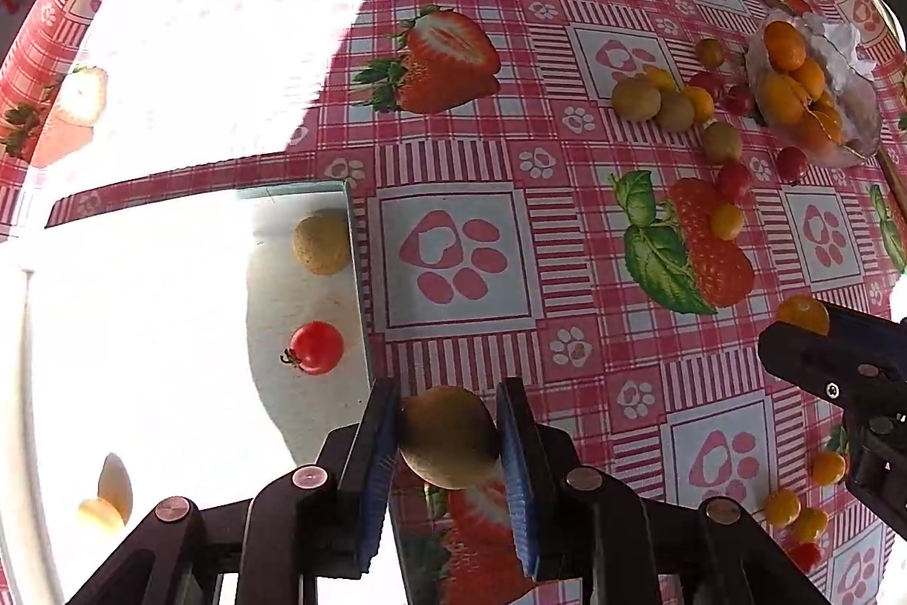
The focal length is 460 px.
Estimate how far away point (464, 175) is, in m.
0.223
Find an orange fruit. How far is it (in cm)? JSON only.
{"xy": [784, 42], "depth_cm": 22.3}
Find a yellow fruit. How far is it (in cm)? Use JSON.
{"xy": [450, 445], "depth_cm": 10.7}
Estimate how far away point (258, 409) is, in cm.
17.9
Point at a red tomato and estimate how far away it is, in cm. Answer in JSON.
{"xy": [314, 351], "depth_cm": 17.4}
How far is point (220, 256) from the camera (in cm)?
19.7
